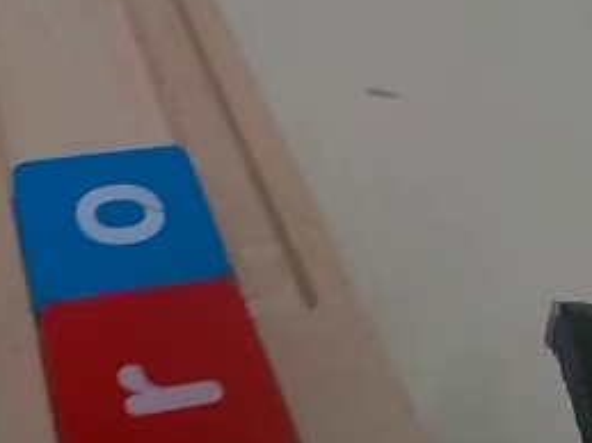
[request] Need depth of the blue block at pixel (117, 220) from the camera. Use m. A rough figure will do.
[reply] About 0.14m.
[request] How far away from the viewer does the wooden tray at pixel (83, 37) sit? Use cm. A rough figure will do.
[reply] Its depth is about 18cm.
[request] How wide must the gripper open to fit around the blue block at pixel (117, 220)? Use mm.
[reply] It measures about 29mm.
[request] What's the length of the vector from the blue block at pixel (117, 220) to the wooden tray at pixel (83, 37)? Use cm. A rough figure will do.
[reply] 6cm
